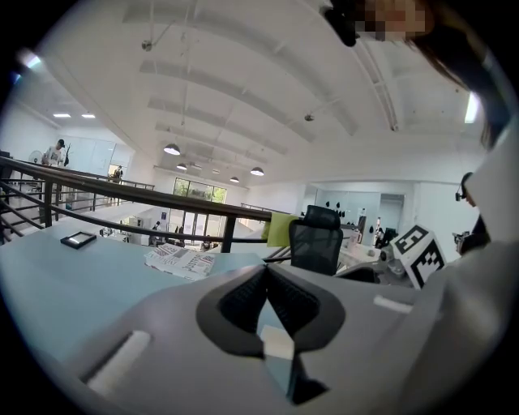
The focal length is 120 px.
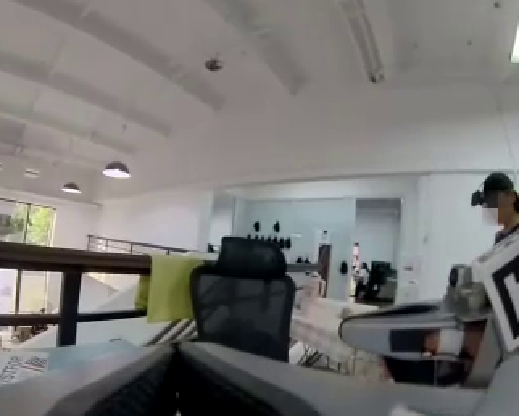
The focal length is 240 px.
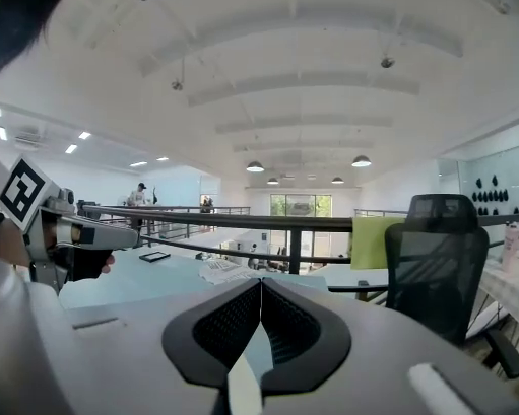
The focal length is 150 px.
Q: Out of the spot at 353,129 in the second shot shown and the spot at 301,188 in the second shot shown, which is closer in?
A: the spot at 353,129 in the second shot shown
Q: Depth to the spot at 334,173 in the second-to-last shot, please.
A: approx. 3.43 m
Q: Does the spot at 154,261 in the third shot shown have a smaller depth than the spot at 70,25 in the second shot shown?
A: yes
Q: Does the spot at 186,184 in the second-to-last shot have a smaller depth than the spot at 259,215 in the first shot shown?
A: no
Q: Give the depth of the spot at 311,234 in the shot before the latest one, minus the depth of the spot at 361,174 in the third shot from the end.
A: 2.98 m
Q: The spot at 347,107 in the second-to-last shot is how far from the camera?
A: approx. 3.50 m
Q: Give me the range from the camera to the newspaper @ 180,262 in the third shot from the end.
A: approx. 0.38 m
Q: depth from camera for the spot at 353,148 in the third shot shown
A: approx. 4.70 m
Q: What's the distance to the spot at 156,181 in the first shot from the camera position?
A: approx. 4.88 m
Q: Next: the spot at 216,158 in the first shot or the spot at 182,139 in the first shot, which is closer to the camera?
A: the spot at 182,139 in the first shot
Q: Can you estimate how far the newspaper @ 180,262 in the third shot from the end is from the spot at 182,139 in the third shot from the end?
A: approx. 6.00 m
